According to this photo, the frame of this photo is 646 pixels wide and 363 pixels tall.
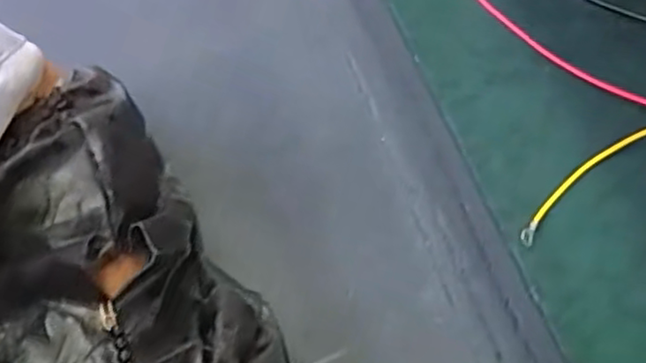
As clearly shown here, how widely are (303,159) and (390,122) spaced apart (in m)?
0.059

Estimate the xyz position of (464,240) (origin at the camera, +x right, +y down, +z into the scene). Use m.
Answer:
(0.080, 0.032, 0.377)

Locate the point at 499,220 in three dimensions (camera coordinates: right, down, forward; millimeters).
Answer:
(100, 22, 378)

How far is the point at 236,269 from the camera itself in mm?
384

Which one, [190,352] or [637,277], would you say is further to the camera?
[637,277]

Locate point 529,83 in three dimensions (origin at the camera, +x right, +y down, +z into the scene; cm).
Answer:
(13.5, -6.4, 42.4)

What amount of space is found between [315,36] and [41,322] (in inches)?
9.70

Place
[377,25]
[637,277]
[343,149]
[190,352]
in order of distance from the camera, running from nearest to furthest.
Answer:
[190,352] < [637,277] < [343,149] < [377,25]

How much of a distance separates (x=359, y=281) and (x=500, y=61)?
0.174m

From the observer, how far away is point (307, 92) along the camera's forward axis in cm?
43.8

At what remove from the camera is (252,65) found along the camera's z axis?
0.453m

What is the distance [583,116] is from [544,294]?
12.1 centimetres

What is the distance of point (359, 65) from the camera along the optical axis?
44.4 centimetres

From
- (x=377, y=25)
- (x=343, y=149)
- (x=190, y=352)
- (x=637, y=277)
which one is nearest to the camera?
(x=190, y=352)

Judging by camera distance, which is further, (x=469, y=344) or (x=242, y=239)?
(x=242, y=239)

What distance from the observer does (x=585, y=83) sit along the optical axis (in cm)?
42.1

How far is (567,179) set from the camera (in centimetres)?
38.7

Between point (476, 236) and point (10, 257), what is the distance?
23.0 cm

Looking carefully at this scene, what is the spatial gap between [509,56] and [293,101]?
0.477 feet

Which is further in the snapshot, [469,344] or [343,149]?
[343,149]

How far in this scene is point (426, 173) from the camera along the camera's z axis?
0.398m

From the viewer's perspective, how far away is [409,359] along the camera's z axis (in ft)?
1.155

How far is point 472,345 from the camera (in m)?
0.351
